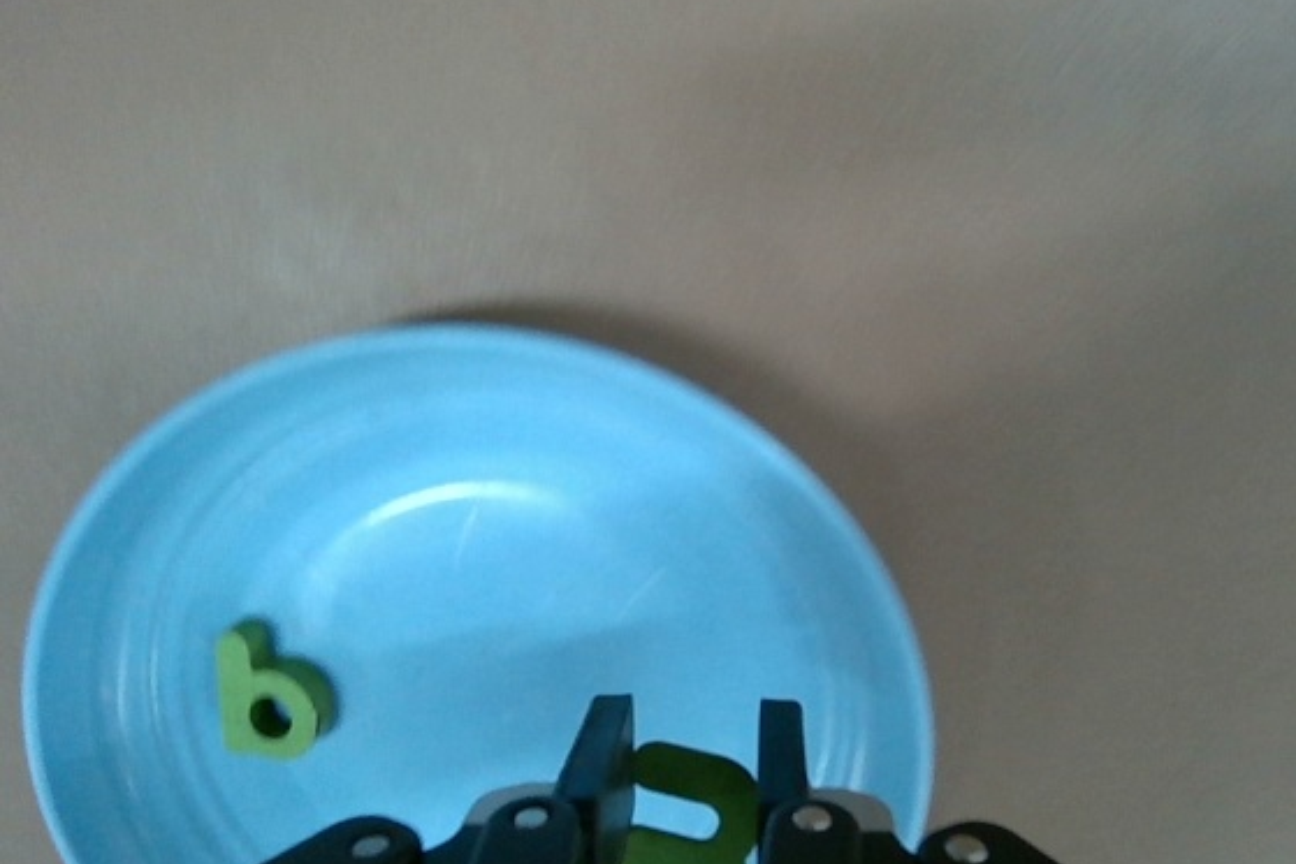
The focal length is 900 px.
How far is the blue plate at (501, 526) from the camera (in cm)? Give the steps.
Actual size ≈ 18.2 cm
Edge pixels: (26, 658), (875, 558)
Size in the image = √((875 − 26)² + (658 − 558)²) = 855 px
Distance = focal length × actual size ÷ size in the image = 900 × 18.2 ÷ 855 = 19.2 cm
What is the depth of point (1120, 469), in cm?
21.2
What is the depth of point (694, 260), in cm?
19.7
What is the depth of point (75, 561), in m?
0.188
